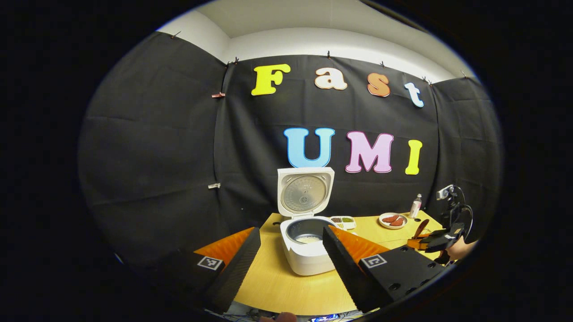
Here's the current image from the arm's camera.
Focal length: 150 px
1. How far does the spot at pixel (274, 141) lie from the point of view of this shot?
roughly 93.8 centimetres
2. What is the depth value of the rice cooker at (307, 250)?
roughly 33.9 centimetres
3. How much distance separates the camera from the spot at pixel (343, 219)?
roughly 79.4 centimetres
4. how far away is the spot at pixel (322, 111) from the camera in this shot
roughly 87.1 centimetres
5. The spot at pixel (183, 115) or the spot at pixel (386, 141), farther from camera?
the spot at pixel (386, 141)
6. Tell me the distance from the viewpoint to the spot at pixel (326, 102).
roughly 85.9 centimetres
